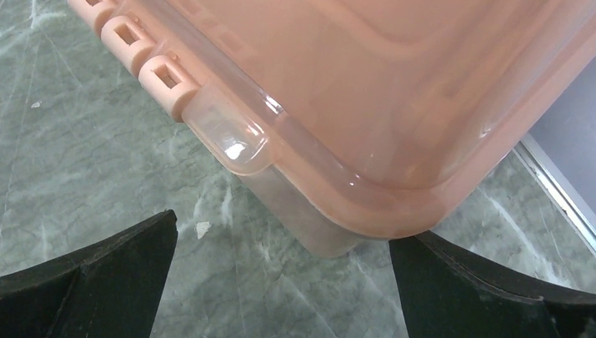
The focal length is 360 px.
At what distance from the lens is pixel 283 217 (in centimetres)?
17.5

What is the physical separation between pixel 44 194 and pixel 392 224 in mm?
198

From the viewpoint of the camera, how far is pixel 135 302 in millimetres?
112

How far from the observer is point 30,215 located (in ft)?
0.627

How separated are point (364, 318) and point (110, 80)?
0.211 metres

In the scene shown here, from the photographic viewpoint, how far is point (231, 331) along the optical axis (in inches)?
6.81

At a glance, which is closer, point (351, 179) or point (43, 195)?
point (351, 179)

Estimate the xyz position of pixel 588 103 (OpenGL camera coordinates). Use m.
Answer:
(0.186, 0.042, -0.232)

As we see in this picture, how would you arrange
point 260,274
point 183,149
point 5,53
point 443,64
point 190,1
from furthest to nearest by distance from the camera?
point 5,53 > point 183,149 > point 260,274 > point 190,1 > point 443,64

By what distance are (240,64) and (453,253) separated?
7.7 cm

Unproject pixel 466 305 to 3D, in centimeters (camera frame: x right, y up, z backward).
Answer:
(3.9, -3.1, -8.2)

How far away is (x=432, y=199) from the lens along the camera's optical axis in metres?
0.085

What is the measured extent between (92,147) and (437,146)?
0.661 feet

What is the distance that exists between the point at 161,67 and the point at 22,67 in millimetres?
202

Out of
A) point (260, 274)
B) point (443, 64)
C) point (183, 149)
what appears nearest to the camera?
point (443, 64)

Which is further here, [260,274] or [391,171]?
[260,274]

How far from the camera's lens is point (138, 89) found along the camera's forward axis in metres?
0.232

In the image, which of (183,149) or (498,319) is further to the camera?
(183,149)

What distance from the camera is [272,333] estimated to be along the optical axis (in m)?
0.174

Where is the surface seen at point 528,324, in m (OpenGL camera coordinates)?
(0.039, -0.026, -0.060)

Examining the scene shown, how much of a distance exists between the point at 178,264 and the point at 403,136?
14.9cm

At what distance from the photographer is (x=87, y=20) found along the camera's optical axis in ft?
0.348

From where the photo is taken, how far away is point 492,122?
0.087 m
